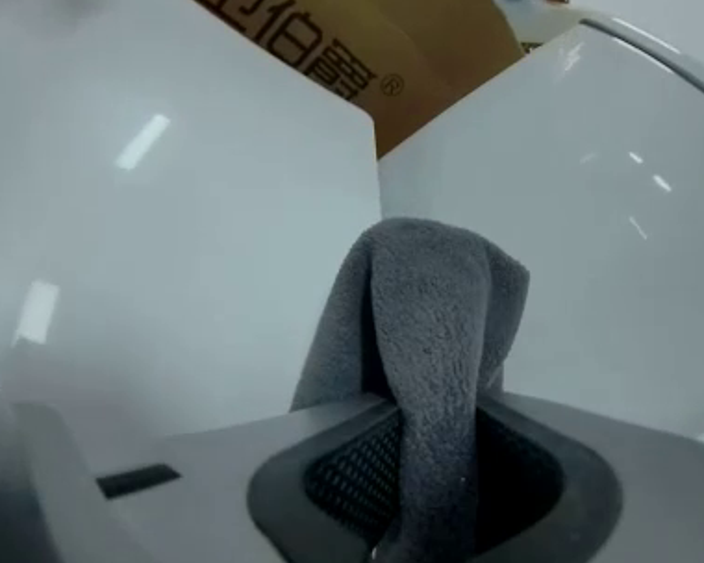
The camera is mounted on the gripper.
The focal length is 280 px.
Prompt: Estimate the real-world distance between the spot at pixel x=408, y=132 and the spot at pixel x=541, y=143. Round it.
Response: 29 centimetres.

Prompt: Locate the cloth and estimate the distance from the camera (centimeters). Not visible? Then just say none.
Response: x=421, y=336, 9 centimetres

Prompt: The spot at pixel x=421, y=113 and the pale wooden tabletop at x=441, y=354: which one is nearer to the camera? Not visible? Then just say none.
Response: none

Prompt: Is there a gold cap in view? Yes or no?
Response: No.

